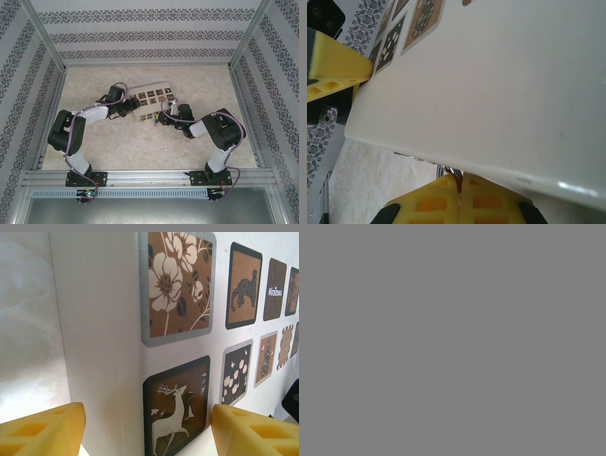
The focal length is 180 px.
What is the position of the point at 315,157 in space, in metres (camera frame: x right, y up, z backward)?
(-0.473, -0.145, -0.612)

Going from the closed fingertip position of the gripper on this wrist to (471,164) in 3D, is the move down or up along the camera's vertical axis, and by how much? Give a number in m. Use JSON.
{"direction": "up", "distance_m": 0.023}

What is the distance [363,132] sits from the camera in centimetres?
11.0

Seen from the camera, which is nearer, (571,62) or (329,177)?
(571,62)

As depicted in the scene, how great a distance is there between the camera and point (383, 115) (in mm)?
93

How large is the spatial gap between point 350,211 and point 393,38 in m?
0.349

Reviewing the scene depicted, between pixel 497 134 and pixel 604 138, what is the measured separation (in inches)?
0.76

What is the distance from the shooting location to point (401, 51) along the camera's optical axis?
0.100 metres

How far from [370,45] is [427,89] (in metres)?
0.698

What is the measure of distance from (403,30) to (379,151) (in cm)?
26.2

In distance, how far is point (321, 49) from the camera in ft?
0.382

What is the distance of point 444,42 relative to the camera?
68 mm

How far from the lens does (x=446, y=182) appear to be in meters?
0.081

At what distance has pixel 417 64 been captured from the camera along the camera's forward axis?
79 mm

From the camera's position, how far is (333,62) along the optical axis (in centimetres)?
12.1

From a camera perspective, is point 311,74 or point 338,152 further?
point 338,152

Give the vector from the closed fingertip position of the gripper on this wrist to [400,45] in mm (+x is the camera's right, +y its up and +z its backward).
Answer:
(-33, 74, -11)

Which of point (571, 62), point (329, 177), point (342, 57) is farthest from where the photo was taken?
point (329, 177)

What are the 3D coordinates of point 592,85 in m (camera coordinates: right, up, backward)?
(0.024, 0.005, -0.032)

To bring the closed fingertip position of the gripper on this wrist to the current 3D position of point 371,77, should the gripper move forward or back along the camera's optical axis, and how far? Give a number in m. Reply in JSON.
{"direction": "forward", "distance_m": 0.045}

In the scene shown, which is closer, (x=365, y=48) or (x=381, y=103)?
(x=381, y=103)

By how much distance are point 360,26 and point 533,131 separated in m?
0.751

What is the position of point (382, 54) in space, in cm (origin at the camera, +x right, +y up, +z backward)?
(-5.4, 4.4, -13.3)

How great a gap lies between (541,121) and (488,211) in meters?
0.039

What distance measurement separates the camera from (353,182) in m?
0.378

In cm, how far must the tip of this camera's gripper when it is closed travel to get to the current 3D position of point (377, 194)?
22.7

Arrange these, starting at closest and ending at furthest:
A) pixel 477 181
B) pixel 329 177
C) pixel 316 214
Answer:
pixel 477 181 → pixel 316 214 → pixel 329 177
